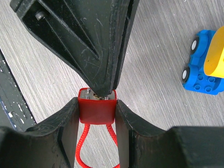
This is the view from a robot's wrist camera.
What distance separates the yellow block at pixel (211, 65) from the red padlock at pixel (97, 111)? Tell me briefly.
About 168 millimetres.
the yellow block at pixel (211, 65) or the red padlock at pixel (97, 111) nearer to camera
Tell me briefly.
The red padlock is closer.
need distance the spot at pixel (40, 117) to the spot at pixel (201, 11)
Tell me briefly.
About 373 millimetres apart.
